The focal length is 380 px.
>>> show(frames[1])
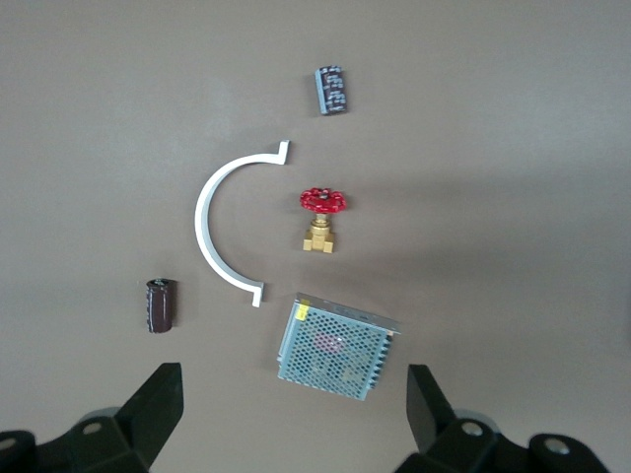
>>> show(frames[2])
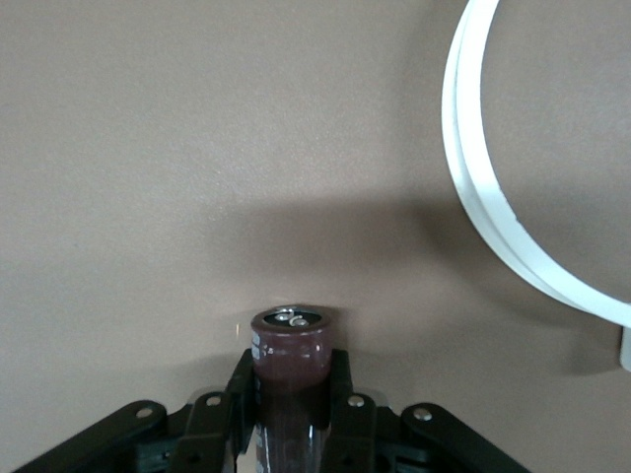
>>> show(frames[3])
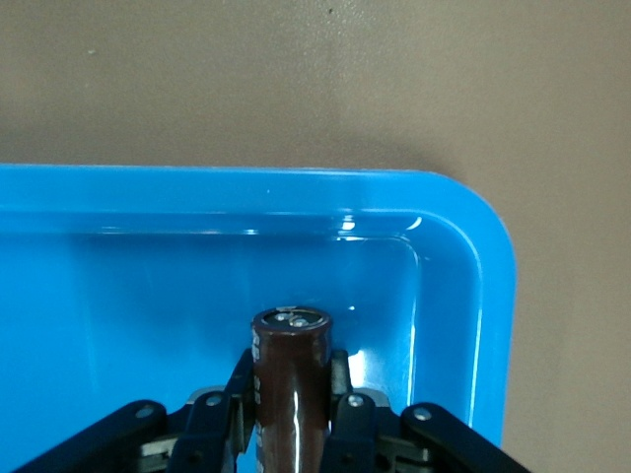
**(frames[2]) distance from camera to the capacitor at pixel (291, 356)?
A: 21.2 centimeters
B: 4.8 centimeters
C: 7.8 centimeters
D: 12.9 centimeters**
D

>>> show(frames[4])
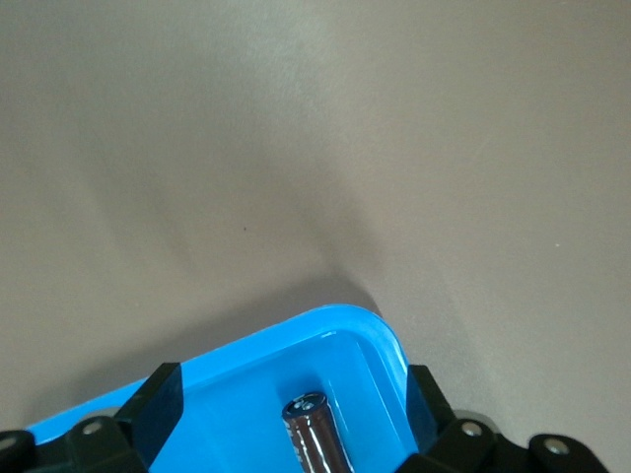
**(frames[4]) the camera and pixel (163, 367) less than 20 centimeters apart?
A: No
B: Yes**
B

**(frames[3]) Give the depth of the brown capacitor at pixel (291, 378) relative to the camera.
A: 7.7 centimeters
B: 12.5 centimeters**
B

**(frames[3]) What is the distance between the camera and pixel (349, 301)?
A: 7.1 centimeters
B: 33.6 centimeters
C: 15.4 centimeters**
C

